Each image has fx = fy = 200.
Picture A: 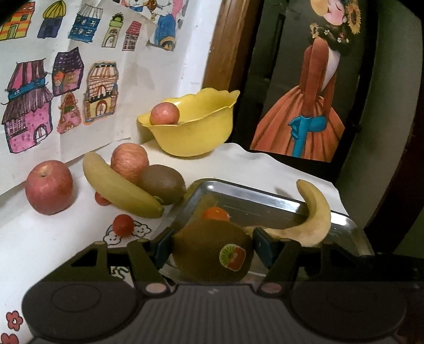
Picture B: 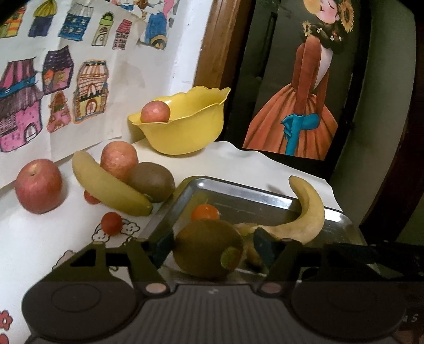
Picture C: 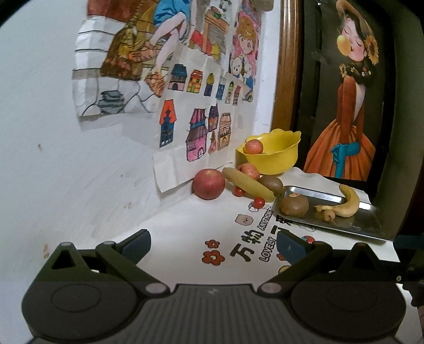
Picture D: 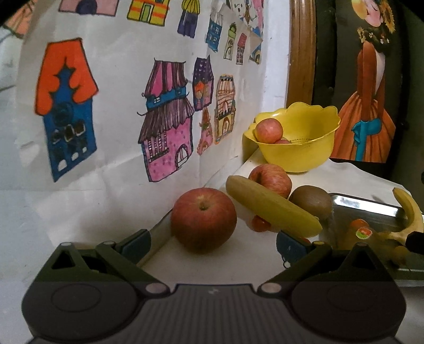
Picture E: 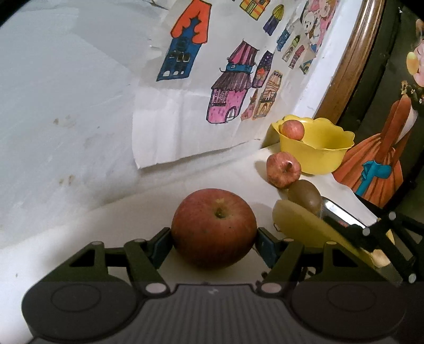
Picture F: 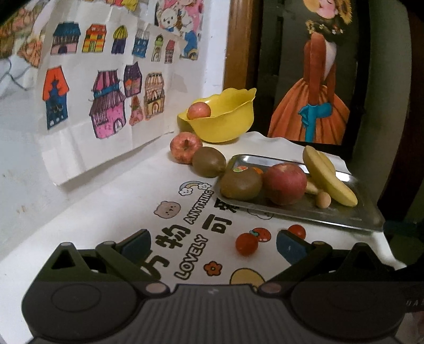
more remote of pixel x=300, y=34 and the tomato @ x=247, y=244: Pixel x=300, y=34.
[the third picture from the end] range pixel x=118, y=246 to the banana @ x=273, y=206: 16.6 centimetres.
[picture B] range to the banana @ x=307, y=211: 24.7 centimetres.
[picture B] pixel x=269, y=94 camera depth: 74.2 centimetres.
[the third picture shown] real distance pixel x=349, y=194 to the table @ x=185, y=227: 42.8 centimetres.
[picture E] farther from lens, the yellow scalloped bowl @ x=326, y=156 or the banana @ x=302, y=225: The yellow scalloped bowl.
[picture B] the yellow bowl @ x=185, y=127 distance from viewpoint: 32.7 centimetres.
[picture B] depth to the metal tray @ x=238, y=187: 31.6 centimetres.
